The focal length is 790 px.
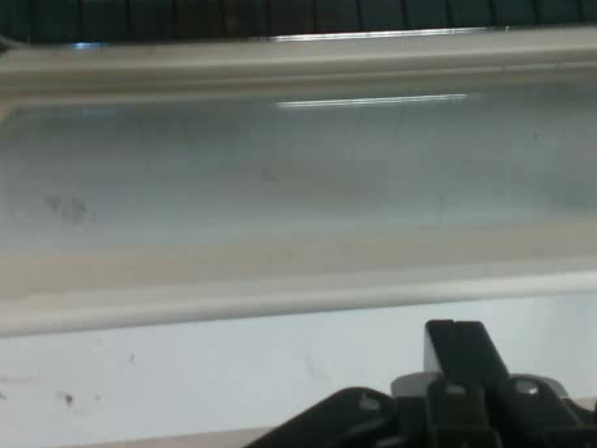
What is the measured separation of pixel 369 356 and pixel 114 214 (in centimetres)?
14.9

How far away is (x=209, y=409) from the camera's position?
1.249 ft

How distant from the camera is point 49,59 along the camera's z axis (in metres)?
0.397

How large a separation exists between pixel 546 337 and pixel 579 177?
93 millimetres

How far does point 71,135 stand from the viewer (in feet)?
1.398

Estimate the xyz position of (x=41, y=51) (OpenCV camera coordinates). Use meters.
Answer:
(-0.126, -0.085, 0.397)

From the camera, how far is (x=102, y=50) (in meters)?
0.399

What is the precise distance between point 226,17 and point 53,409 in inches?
8.54

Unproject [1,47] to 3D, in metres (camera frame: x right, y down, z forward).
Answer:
(-0.143, -0.085, 0.391)

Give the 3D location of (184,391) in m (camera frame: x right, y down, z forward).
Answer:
(-0.055, 0.080, 0.383)

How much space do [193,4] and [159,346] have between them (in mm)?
182

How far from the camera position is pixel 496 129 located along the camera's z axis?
0.438m

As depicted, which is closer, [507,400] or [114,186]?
[507,400]

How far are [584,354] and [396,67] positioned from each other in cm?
17.6

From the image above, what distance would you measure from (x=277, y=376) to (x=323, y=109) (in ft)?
0.489

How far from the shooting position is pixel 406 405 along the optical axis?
0.453ft

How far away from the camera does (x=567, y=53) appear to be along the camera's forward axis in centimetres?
41.8

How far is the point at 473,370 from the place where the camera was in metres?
0.148

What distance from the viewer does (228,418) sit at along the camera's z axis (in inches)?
14.95

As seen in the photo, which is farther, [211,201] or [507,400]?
[211,201]
